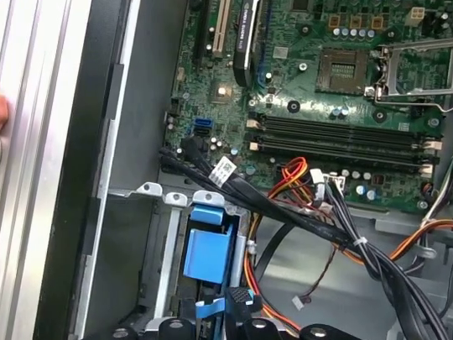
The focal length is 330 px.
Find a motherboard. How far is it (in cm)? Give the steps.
Position in the image: (327, 65)
Edge pixels: (181, 47), (451, 96)
Size in pixels = sqrt((451 - 181)**2 + (96 - 47)**2) = 274 px
True size ~ 24.1 cm
Depth = focal length * true size / size in pixels = 330 * 24.1 / 274 = 29.0 cm
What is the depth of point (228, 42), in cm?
32.7
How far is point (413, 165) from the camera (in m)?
0.260
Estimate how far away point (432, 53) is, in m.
0.288
